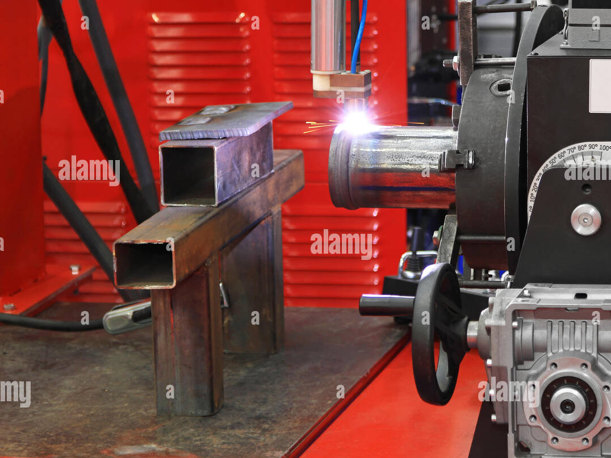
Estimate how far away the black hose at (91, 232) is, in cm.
211.9
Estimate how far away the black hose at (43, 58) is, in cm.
209.2
